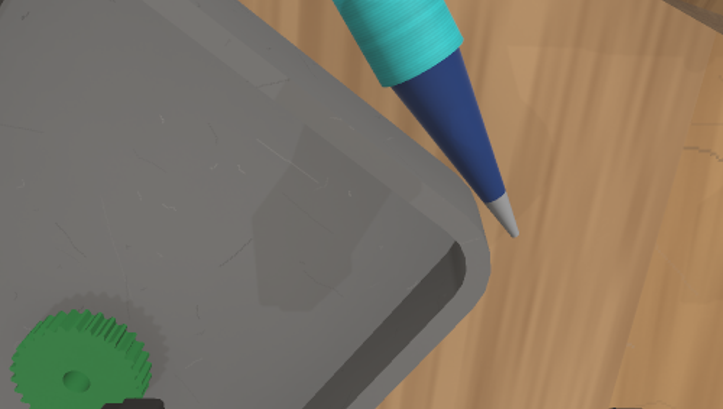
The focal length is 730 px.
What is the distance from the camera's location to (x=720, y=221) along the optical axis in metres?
0.158

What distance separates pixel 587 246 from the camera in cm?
16.2

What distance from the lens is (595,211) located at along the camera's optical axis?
15.8 centimetres

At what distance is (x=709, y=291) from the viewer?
16.5 centimetres

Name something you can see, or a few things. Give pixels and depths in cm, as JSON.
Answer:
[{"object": "marker", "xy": [404, 31], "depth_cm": 12.9}, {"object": "gear", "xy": [75, 351], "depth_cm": 16.5}, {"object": "tray", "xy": [119, 211], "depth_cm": 16.0}]

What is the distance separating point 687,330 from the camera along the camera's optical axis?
0.555 ft

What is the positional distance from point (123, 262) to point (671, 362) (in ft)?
0.429

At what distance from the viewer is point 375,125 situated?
0.142 meters

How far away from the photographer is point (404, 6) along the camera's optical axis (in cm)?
12.8

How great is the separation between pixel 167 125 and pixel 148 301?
4.2 centimetres

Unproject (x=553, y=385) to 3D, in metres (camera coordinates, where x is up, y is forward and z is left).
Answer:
(-0.045, 0.176, -0.047)

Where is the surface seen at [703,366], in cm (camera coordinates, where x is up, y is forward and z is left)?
(-4.0, 17.3, -8.4)

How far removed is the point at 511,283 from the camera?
0.166 meters
